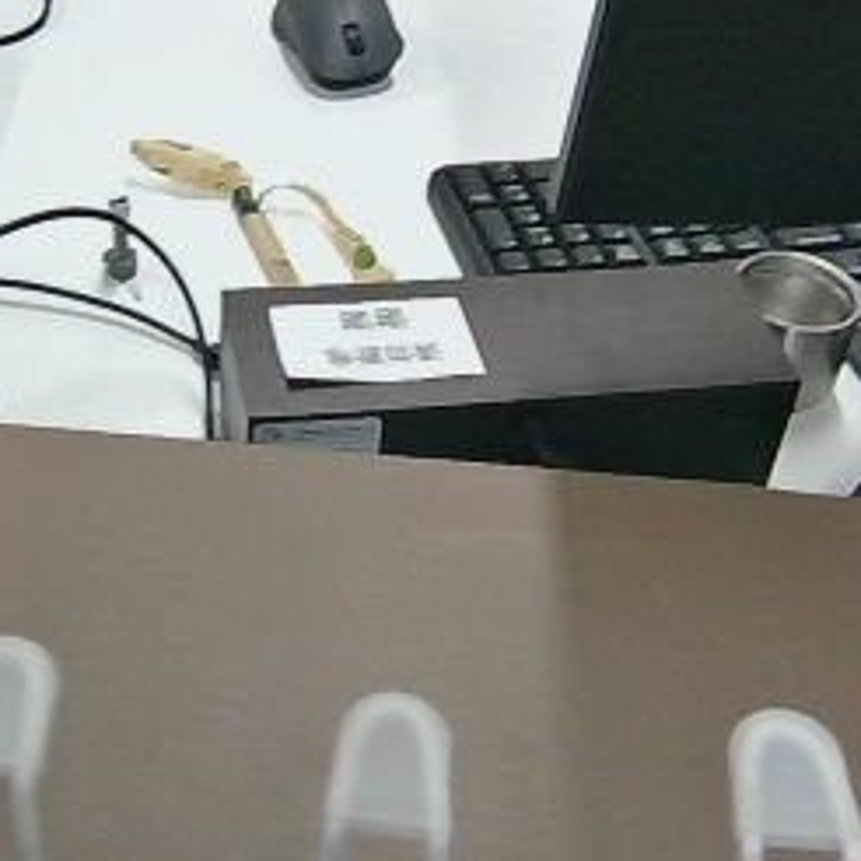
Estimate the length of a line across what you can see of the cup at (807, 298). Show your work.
Actual size ~ 6.1 cm
Opposite edges: (786, 249), (839, 371)
Size in pixels = sqrt((839 - 786)**2 + (371 - 249)**2) = 133 px
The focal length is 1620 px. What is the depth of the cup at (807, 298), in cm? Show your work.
Distance = focal length * actual size / size in pixels = 1620 * 6.1 / 133 = 74.3 cm
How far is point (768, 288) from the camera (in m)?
0.741
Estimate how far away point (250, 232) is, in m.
0.815
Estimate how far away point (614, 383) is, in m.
0.643
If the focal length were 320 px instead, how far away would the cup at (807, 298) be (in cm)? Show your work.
Distance = focal length * actual size / size in pixels = 320 * 6.1 / 133 = 14.7 cm
